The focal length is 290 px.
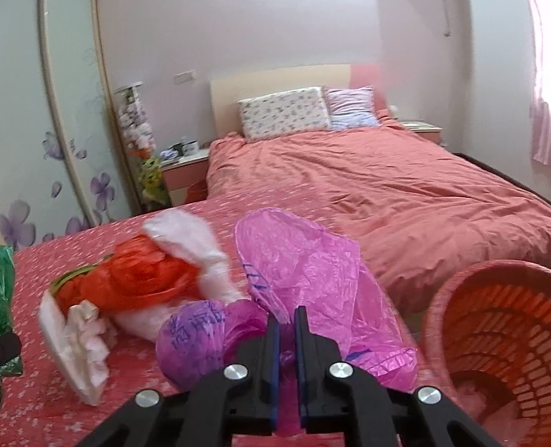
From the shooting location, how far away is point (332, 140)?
6.251 ft

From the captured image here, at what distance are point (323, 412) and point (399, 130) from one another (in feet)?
7.485

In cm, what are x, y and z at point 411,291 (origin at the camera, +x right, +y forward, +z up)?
(33.3, 62.9, -16.2)

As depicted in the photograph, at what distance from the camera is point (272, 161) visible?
1624 millimetres

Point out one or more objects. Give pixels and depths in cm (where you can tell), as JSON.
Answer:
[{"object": "orange bag", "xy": [140, 280], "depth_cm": 24.4}, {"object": "nightstand", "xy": [184, 166], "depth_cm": 210.2}, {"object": "orange slotted basket", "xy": [526, 352]}, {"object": "pink plastic bag", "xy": [307, 268], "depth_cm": 14.4}, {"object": "salmon duvet", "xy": [382, 190], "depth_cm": 110.5}, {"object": "green bag", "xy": [1, 301]}]

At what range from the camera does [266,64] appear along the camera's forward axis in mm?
2173

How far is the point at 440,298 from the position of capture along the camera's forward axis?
0.263 m

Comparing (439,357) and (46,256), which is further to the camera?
(46,256)

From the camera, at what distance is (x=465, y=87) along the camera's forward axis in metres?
2.375

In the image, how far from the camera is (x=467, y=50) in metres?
2.131

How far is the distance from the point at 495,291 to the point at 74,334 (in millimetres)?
494

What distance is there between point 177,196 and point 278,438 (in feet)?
7.306

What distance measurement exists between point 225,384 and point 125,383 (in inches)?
8.46

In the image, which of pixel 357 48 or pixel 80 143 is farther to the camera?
pixel 357 48

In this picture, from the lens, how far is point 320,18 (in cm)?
201.4

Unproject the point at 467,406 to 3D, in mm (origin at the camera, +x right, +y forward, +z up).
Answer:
(295, 296, -276)

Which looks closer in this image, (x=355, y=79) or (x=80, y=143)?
(x=80, y=143)

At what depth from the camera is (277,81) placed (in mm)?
2166
